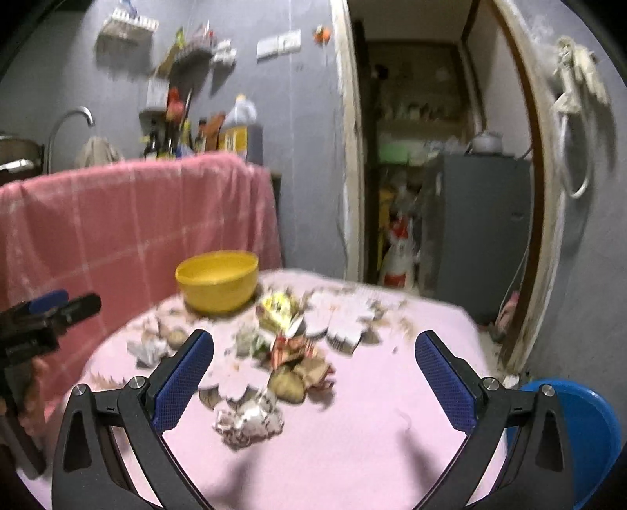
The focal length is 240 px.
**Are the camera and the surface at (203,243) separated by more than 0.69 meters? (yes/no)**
No

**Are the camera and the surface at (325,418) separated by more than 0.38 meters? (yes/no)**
No

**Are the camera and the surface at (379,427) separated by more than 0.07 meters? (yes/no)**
Yes

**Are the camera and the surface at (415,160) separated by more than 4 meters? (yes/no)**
No

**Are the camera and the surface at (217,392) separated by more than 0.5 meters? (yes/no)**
No

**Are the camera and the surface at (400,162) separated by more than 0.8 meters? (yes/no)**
Yes

